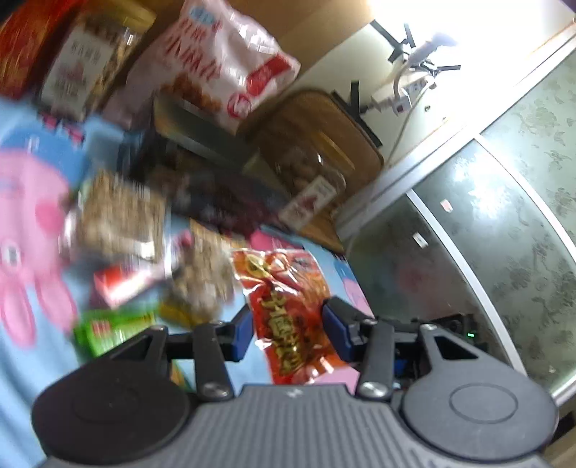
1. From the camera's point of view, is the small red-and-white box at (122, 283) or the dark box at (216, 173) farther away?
dark box
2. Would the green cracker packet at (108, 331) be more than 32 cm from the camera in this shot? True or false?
False.
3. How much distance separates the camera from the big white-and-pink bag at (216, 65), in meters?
0.287
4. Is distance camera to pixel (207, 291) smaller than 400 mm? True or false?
True.
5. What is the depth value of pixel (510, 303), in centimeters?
46.2
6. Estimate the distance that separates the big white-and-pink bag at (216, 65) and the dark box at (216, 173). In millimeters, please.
170
